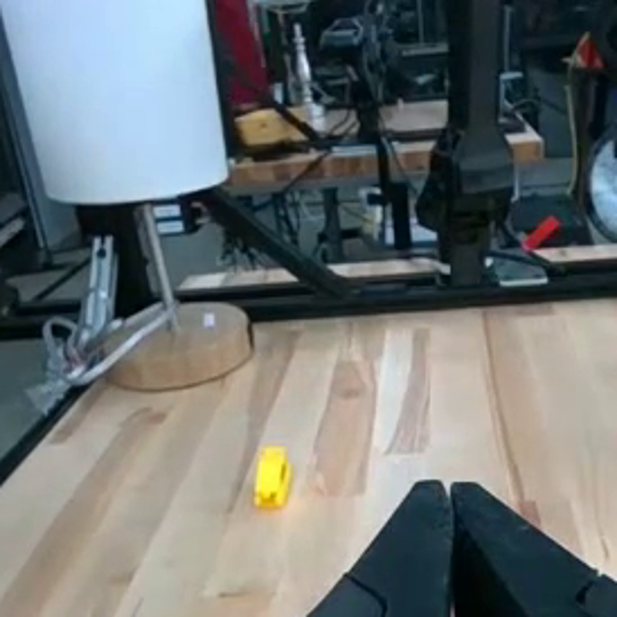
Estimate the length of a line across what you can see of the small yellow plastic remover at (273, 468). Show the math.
Real span ≈ 4.2 cm
Opposite edges: (273, 446), (273, 507)
Span in pixels = 507 − 446 = 61 px
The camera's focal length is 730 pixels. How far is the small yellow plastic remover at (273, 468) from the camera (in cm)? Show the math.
Depth = focal length × real span / span in pixels = 730 × 4.2 / 61 = 50.3 cm
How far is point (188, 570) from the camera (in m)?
0.436
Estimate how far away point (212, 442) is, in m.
0.572
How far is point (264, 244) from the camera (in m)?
0.761
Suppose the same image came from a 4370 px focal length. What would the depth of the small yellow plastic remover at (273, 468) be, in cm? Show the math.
Depth = focal length × real span / span in pixels = 4370 × 4.2 / 61 = 300.9 cm
